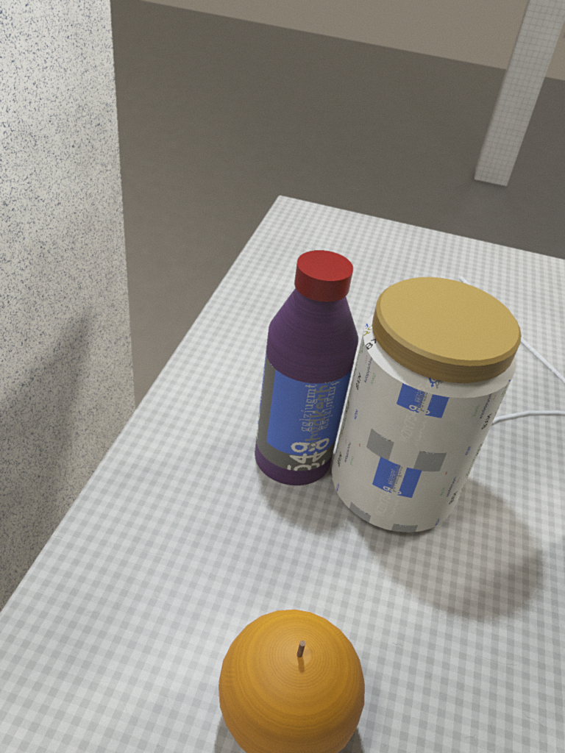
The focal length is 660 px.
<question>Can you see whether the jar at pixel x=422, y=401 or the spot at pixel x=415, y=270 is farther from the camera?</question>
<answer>The spot at pixel x=415, y=270 is deeper.</answer>
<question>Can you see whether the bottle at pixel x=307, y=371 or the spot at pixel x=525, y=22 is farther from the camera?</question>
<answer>The spot at pixel x=525, y=22 is deeper.</answer>
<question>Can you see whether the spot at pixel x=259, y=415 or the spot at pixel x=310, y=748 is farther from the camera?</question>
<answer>The spot at pixel x=259, y=415 is deeper.</answer>
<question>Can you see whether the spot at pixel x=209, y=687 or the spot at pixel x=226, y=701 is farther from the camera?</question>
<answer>The spot at pixel x=209, y=687 is deeper.</answer>
